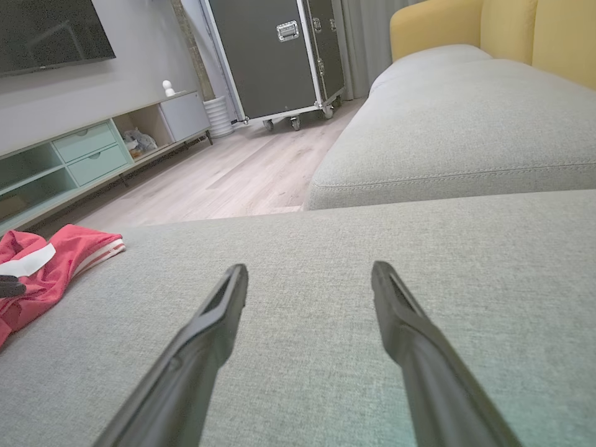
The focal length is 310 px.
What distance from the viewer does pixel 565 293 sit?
0.160m

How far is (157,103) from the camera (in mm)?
2417

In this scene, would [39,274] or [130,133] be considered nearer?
[39,274]

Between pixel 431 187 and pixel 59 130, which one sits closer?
pixel 431 187

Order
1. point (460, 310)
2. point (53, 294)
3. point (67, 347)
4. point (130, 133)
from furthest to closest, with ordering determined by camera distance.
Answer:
point (130, 133), point (53, 294), point (67, 347), point (460, 310)

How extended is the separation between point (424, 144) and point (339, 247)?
32.2 centimetres

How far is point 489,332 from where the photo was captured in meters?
0.149

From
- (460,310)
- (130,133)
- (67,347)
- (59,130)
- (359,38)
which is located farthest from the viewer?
(359,38)

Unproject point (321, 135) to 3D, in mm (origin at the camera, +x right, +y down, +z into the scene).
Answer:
(171, -623, 2239)

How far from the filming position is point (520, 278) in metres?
0.178

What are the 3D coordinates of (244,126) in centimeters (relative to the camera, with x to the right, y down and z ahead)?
(-58.6, -105.0, 345.9)

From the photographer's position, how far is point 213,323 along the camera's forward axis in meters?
0.084

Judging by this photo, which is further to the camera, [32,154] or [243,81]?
[243,81]

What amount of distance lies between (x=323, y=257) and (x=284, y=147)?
2.045 metres

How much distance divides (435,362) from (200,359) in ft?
0.186

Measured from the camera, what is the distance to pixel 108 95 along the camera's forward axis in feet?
8.008

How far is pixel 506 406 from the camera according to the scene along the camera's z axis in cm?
11.7

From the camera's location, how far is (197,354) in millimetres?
75

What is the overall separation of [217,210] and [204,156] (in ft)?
4.334

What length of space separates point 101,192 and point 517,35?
105.91 inches

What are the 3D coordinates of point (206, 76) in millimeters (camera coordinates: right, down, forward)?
(-893, -1430, 3121)

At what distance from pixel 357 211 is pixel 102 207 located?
7.150 feet

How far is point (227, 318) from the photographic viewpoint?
0.089 metres
